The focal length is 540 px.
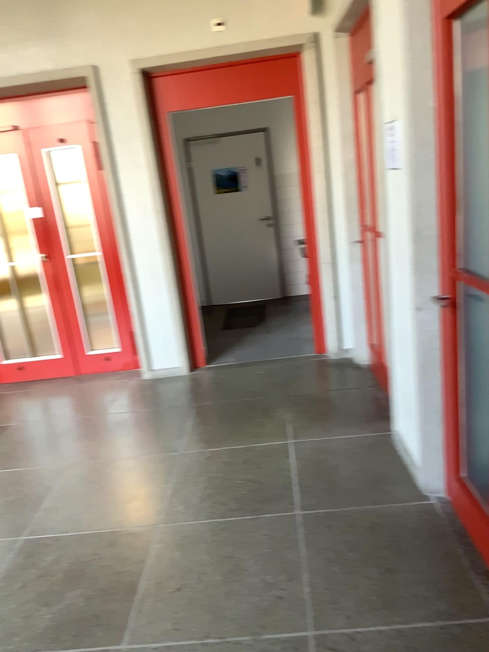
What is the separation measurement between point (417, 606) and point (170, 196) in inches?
132

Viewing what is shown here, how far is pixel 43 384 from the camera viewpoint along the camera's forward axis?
4.74 meters

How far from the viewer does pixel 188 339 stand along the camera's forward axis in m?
4.57

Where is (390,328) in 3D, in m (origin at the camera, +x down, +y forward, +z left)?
(0.06, 3.10, -0.84)

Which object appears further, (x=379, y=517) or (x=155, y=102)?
(x=155, y=102)

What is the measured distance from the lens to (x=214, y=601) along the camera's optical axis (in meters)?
2.08

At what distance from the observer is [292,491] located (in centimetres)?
270

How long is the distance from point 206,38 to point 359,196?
1.58 m

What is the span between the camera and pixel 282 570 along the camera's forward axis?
218cm

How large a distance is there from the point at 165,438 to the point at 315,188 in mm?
2182

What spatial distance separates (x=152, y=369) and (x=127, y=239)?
1.11 m

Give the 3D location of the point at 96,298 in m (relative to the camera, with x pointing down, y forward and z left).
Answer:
(-0.18, 4.72, 1.28)

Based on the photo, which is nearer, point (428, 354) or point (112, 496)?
point (428, 354)

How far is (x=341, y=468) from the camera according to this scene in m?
2.86

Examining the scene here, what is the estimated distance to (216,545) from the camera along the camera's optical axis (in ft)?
7.82

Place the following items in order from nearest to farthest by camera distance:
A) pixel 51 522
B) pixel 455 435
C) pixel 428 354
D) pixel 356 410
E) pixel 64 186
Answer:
pixel 455 435, pixel 428 354, pixel 51 522, pixel 356 410, pixel 64 186

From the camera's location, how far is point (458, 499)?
237 centimetres

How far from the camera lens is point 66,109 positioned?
4.28 m

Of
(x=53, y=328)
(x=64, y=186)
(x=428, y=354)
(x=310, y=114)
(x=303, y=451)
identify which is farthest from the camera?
(x=53, y=328)

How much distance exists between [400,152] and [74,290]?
3.23 meters

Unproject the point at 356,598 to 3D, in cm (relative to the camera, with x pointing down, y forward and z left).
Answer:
(103, 199, -42)

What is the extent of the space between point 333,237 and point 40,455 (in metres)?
2.66

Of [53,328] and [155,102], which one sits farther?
[53,328]
